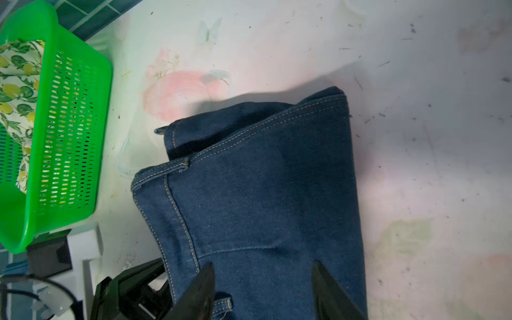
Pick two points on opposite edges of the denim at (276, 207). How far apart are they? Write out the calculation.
Actual size ≈ 21.4 cm
Edges: (146, 221), (357, 200)
Size in pixels = √((357 − 146)² + (221 − 200)²) = 212 px
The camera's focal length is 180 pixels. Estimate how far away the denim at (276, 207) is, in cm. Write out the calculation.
Depth = focal length × actual size ÷ size in pixels = 180 × 21.4 ÷ 212 = 18.2 cm
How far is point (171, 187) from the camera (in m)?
0.185
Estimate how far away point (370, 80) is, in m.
0.176
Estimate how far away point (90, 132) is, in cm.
33.2
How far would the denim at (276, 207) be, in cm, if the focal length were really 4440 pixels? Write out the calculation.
Depth = focal length × actual size ÷ size in pixels = 4440 × 21.4 ÷ 212 = 448.2 cm
